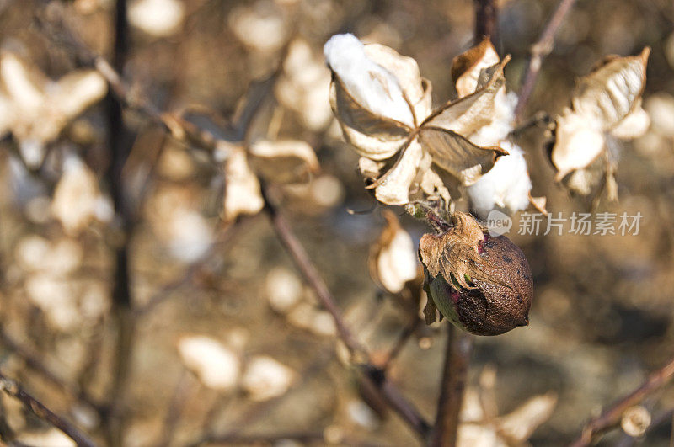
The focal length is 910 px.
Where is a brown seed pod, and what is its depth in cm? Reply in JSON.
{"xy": [484, 289], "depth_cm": 29.3}
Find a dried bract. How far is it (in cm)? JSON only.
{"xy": [601, 123], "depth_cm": 35.0}
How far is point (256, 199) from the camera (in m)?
0.399
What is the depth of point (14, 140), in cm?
48.2
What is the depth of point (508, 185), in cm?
33.1
